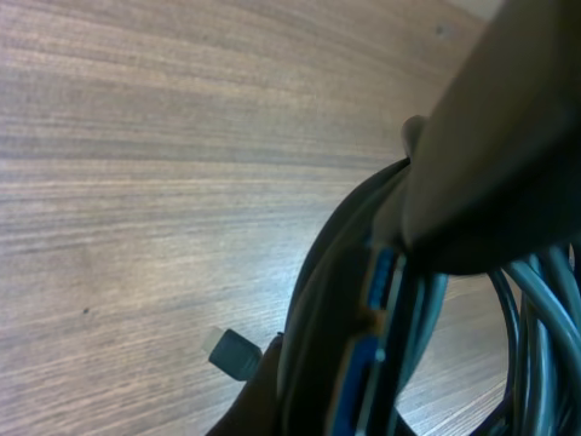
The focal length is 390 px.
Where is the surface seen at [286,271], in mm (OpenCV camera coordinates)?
(-3, 43, 316)

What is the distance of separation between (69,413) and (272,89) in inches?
10.54

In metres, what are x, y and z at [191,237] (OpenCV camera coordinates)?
(-0.068, 0.014, 0.278)

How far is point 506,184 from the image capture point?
0.047 metres

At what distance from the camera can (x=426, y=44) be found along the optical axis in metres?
0.480

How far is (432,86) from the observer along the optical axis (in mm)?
476

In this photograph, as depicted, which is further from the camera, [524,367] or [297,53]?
[297,53]

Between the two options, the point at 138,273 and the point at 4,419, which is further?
the point at 138,273

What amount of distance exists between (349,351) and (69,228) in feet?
0.733

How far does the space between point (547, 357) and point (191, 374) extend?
223 millimetres

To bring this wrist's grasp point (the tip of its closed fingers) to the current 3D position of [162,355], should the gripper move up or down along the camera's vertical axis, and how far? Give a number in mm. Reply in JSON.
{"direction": "down", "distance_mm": 54}

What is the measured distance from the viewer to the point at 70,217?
0.239 m

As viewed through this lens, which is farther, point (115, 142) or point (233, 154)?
point (233, 154)

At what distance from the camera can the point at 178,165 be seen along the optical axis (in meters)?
0.280

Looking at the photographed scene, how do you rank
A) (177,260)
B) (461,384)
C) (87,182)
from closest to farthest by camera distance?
(87,182)
(177,260)
(461,384)

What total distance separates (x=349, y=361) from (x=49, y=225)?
0.738 ft

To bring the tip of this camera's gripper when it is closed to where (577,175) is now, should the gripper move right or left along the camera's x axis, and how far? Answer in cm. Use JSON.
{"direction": "right", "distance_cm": 2.7}

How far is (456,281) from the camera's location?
447mm

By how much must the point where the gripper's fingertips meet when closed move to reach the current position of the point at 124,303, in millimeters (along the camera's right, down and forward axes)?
(-107, 18, 152)

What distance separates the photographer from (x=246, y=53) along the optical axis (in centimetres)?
32.6

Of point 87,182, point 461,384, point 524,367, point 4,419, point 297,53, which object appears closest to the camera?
point 524,367

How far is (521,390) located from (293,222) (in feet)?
0.780

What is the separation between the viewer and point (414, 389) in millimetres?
381

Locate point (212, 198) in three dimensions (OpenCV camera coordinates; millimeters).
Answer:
(-56, -15, 291)

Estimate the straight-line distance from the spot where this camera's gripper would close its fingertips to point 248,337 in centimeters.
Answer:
20.6

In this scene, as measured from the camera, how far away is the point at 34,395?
21.7 centimetres

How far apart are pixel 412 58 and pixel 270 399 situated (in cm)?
47.6
